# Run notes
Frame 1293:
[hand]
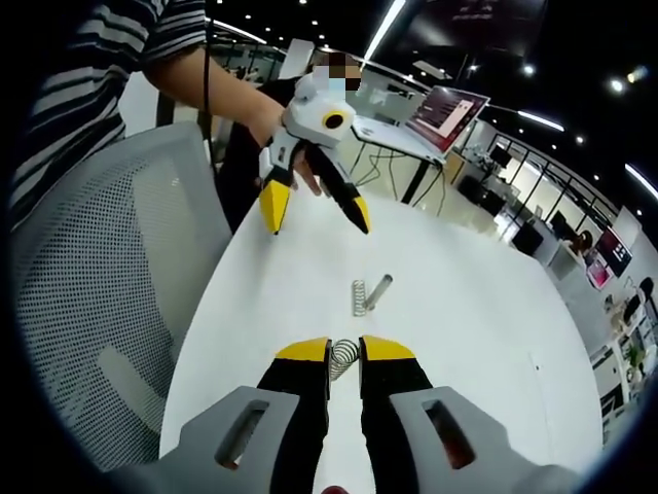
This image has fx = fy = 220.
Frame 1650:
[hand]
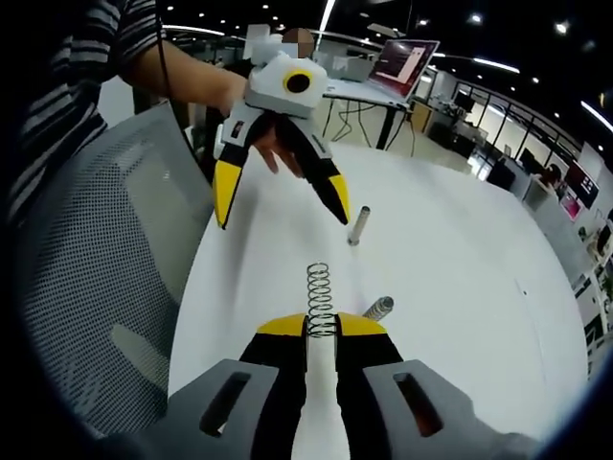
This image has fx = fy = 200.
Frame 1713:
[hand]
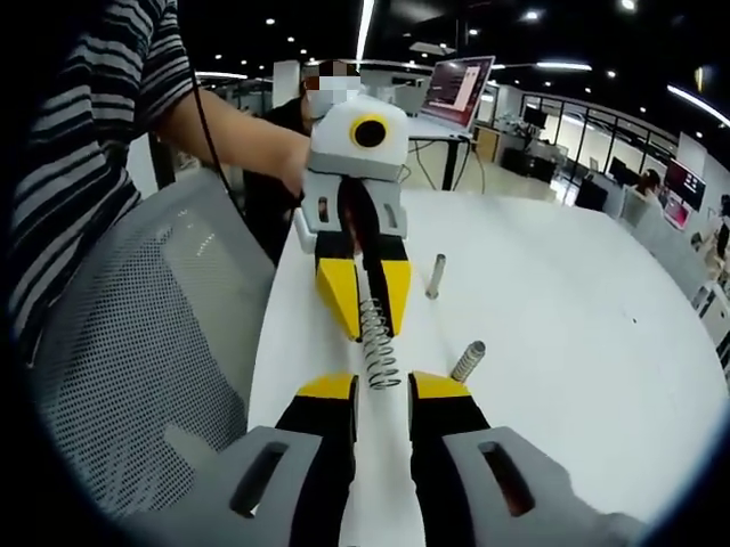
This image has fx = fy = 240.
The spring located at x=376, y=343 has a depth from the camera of 12.6 centimeters.
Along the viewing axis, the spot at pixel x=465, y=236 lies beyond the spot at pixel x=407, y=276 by 25.4 centimeters.
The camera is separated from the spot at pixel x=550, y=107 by 328.9 centimeters.
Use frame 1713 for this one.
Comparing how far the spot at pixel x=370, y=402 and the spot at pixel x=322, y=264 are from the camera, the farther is the spot at pixel x=370, y=402.
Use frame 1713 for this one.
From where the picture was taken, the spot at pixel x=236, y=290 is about 25.0 centimeters away.
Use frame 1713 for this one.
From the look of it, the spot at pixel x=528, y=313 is 26.5 centimeters from the camera.
